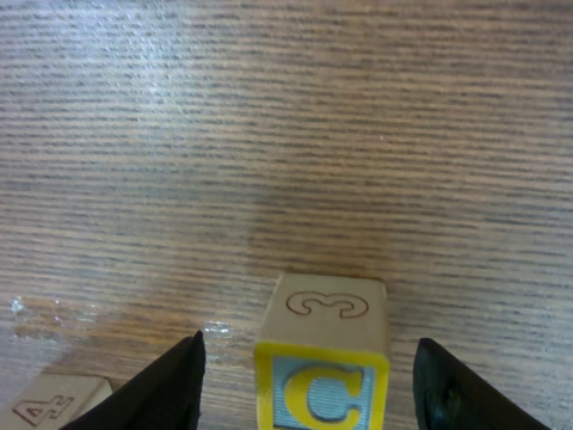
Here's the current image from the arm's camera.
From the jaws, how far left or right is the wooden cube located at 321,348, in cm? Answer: right 0.3
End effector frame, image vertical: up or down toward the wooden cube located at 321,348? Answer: up
